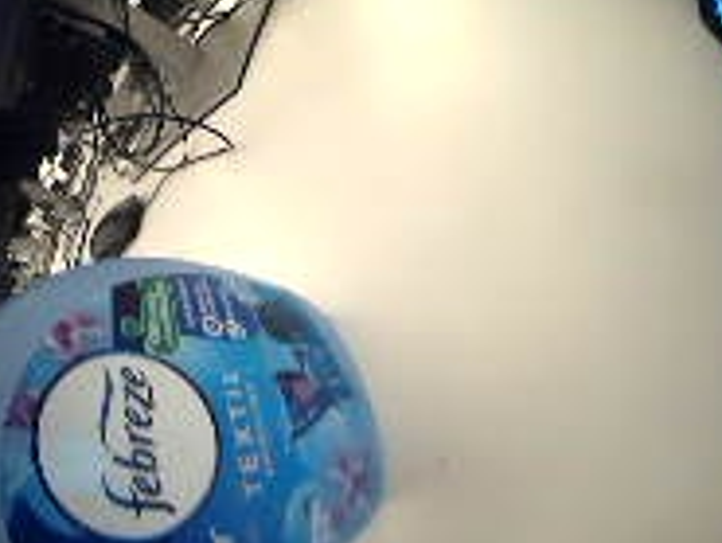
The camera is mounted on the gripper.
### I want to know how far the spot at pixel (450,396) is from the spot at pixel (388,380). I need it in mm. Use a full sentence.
The actual distance between the spot at pixel (450,396) and the spot at pixel (388,380) is close to 24 mm.

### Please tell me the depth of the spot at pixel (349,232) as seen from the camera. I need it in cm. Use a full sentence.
In camera coordinates, the spot at pixel (349,232) has a depth of 13.9 cm.

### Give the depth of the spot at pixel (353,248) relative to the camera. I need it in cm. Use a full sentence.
The camera sees the spot at pixel (353,248) at a depth of 13.6 cm.

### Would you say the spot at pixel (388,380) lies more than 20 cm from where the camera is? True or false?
False.

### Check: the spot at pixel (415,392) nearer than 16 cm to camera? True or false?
True.

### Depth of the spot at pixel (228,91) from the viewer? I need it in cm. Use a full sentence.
Looking through the camera, the spot at pixel (228,91) is about 23.9 cm away.

